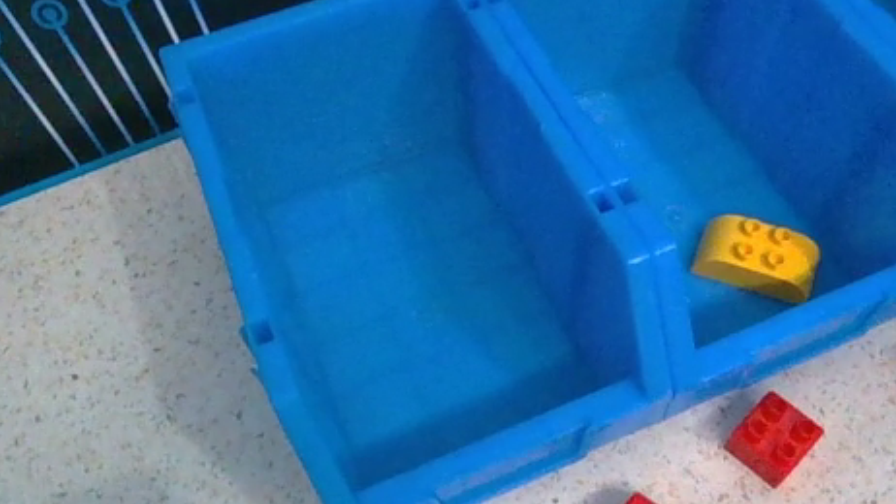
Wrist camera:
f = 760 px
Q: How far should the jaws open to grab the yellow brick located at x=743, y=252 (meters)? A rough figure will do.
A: I'd put it at 0.04 m.
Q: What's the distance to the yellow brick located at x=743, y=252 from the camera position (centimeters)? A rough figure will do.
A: Maybe 40 cm.
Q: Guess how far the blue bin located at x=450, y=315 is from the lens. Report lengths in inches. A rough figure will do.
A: I'd estimate 16 in.
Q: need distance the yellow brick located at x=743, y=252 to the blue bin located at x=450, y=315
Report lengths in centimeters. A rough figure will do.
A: Somewhere around 16 cm.
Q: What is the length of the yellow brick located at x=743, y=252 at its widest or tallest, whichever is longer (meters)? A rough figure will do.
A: My estimate is 0.06 m.
